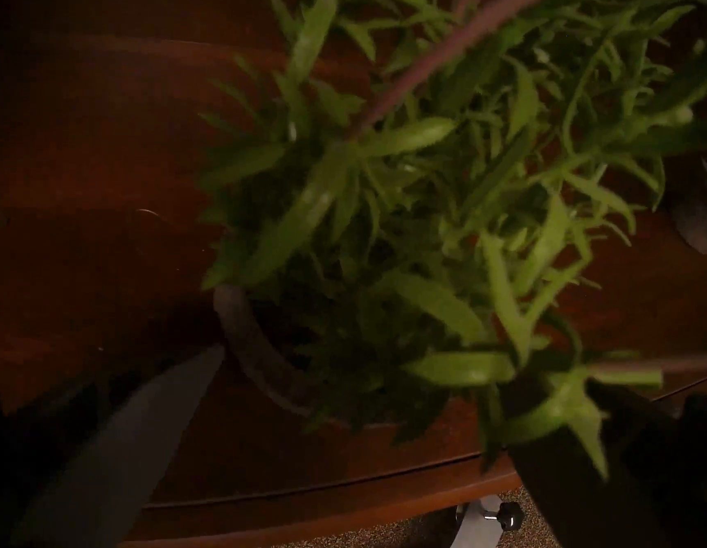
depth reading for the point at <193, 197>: 19.9 centimetres
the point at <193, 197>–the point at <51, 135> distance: 8.9 centimetres
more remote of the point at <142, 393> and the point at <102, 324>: The point at <102, 324>
